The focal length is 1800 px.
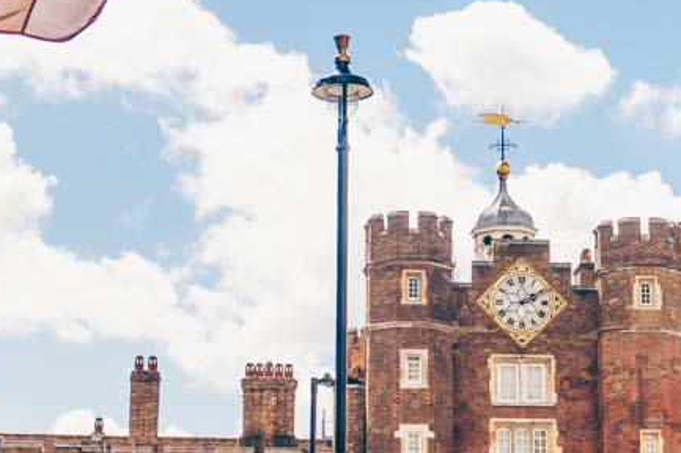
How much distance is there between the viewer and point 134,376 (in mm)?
58760

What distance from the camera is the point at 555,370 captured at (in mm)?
59120

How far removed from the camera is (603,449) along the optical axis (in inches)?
2287

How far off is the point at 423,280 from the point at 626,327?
6.79 metres

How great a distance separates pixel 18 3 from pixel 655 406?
46725mm

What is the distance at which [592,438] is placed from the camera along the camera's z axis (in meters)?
58.6

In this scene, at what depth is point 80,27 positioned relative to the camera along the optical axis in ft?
42.7

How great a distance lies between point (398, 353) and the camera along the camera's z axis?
58.3 meters

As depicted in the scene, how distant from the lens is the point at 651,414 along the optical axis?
57415 mm

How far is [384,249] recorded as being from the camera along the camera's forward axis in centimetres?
5945

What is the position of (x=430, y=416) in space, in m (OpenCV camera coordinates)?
(2.88, 6.09, 57.79)

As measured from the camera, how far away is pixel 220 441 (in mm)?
64892

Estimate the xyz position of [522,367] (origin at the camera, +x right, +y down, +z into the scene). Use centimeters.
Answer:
(601, 464, 5910)

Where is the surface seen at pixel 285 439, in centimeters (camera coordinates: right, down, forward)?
(-178, 694, 5889)
